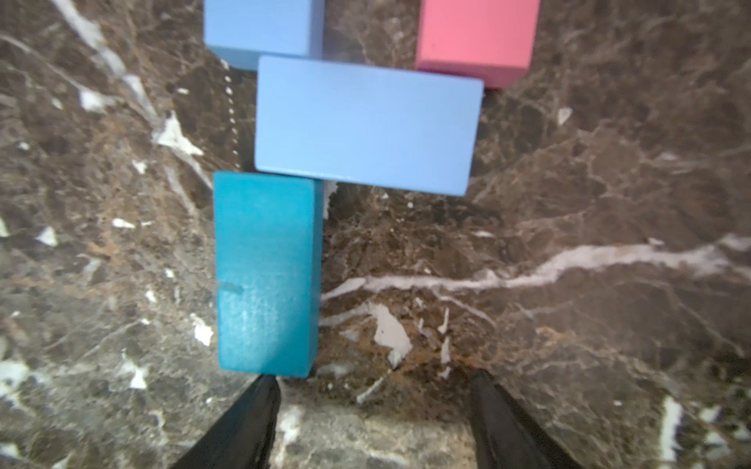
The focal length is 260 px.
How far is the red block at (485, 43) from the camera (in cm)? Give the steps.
Real size ≈ 3.0 cm
Edges: (417, 43), (533, 43)
Apparent size = 533 − 417 = 116 px
Depth = focal length × real size ÷ apparent size = 260 × 3.0 ÷ 116 = 6.7 cm
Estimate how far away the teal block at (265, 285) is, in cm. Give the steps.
Real size ≈ 5.9 cm
Edges: (264, 373), (268, 175)
Apparent size = √((268 − 264)² + (373 − 175)²) = 198 px
Depth = focal length × real size ÷ apparent size = 260 × 5.9 ÷ 198 = 7.7 cm
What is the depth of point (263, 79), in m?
0.071
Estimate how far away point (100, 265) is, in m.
0.098
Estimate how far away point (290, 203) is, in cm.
7.7
